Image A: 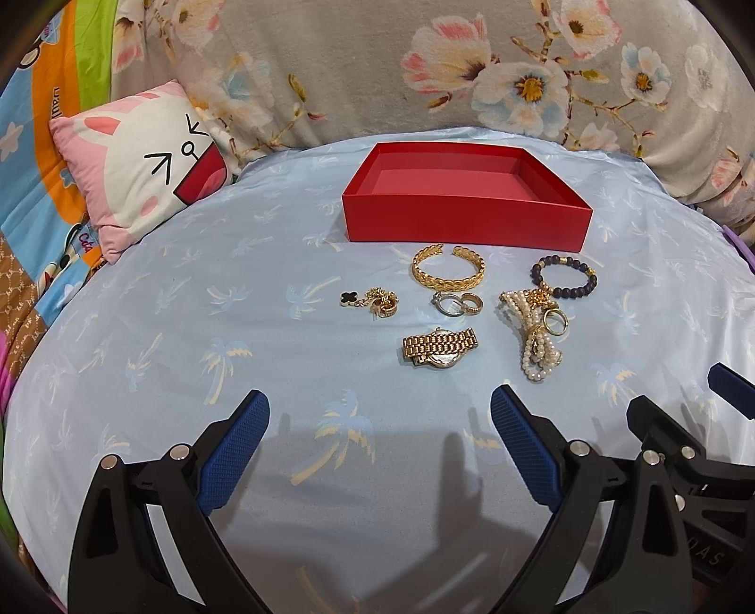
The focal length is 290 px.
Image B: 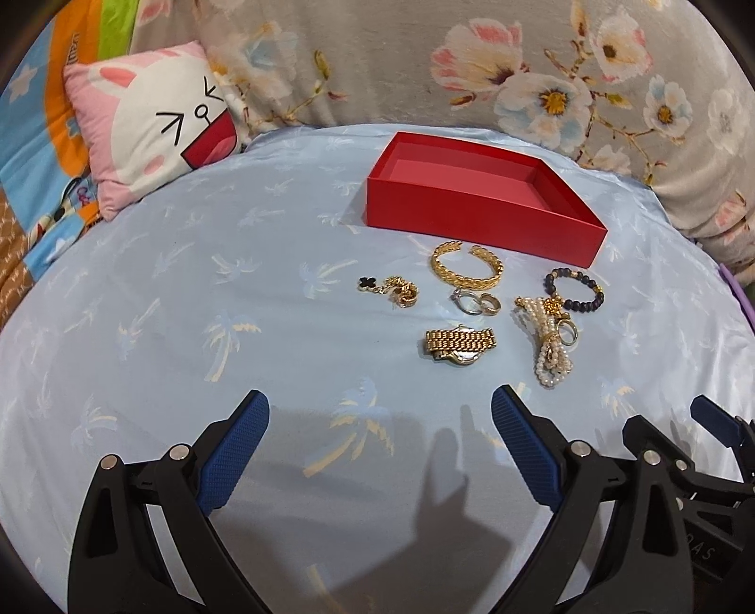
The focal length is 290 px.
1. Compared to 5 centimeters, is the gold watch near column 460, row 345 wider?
No
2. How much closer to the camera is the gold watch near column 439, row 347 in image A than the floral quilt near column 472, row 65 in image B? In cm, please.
22.9 centimeters
